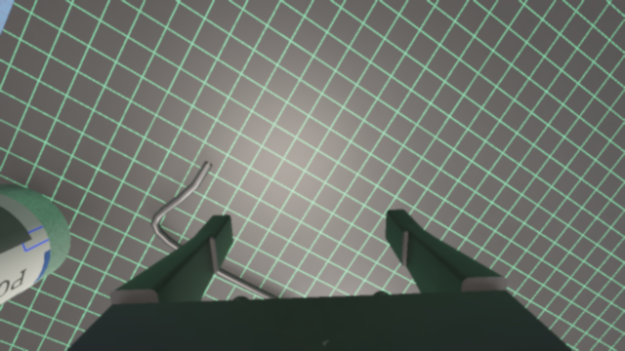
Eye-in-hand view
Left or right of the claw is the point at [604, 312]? right
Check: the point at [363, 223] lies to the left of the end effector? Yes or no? no
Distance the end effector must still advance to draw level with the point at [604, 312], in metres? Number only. 0.054
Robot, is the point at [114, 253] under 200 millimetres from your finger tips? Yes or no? yes
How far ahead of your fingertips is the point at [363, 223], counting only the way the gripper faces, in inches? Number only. 1.8
